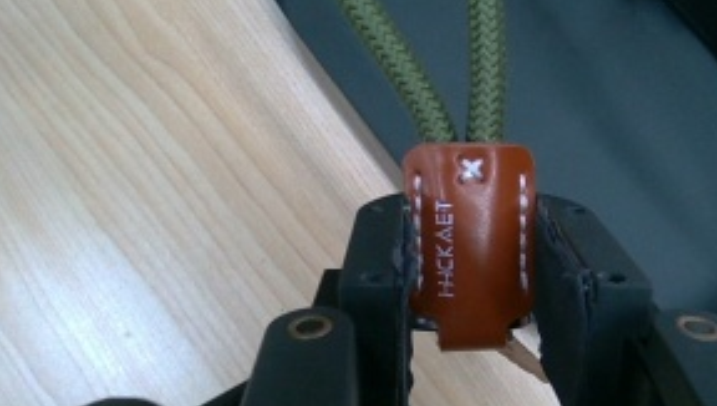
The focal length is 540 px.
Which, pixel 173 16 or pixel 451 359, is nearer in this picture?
pixel 451 359

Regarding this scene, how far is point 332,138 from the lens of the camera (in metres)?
0.26

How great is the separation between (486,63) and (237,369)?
20.6 cm

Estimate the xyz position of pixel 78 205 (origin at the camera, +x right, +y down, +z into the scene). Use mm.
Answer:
(-133, 1, 277)

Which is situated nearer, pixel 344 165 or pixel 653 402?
pixel 653 402

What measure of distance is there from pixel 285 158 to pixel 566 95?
5.30 inches

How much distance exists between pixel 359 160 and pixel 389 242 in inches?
6.97

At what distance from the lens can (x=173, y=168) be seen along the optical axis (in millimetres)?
271

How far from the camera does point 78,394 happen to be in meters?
0.26

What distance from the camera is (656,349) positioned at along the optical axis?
6.2cm

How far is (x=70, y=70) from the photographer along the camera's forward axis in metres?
0.29

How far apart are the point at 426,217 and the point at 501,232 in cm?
1.2

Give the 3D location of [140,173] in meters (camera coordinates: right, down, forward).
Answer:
(-0.103, -0.014, 0.274)

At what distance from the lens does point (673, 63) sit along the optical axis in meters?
0.23

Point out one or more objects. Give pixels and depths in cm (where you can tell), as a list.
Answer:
- tray floor [593, 98]: 23.9 cm
- green cord [476, 23]

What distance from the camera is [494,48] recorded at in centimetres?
8.6

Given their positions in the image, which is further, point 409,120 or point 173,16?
point 173,16

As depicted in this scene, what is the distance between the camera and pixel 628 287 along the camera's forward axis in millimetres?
64
